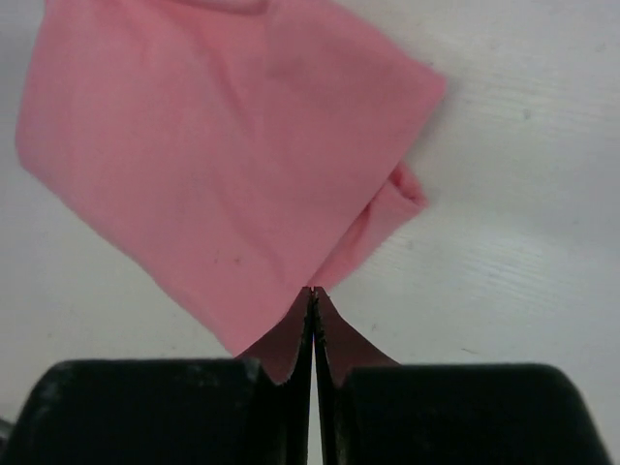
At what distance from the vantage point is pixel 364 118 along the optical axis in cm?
20.0

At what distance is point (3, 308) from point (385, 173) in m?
0.38

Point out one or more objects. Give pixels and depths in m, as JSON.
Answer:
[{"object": "shirt", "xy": [213, 145], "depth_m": 0.224}]

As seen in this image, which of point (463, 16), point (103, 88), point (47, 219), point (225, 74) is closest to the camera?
point (463, 16)

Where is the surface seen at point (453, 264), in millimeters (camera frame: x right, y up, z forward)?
(83, -16, 232)

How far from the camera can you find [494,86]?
0.20 m

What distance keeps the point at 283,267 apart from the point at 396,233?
7.3cm

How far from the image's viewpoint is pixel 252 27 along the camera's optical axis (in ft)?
0.67

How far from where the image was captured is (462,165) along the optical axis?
0.694 feet

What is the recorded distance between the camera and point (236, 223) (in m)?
0.23

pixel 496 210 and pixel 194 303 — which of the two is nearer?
pixel 496 210

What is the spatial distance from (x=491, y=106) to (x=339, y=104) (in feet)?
0.26

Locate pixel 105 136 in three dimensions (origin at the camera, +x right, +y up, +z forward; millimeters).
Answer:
(-137, 66, 244)

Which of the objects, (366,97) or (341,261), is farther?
(341,261)

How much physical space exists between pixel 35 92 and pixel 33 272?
0.530ft

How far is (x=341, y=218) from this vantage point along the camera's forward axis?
0.707ft

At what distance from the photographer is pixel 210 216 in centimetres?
23.6

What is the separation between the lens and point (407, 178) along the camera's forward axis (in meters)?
0.21
